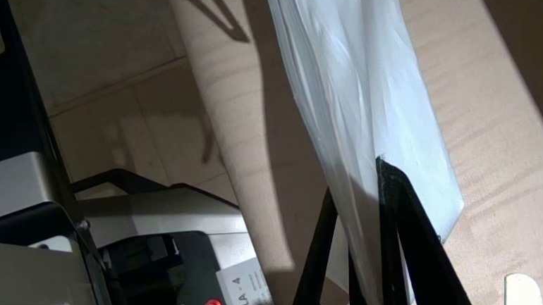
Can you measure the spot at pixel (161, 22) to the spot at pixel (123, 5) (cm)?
approx. 13.0 centimeters

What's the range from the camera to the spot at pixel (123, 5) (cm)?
approx. 135.9 centimeters

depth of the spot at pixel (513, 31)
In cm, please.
approx. 30.6 centimeters

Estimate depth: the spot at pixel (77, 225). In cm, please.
approx. 48.3 centimeters

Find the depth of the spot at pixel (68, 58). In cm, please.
approx. 132.7 centimeters

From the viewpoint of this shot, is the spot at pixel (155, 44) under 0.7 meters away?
no

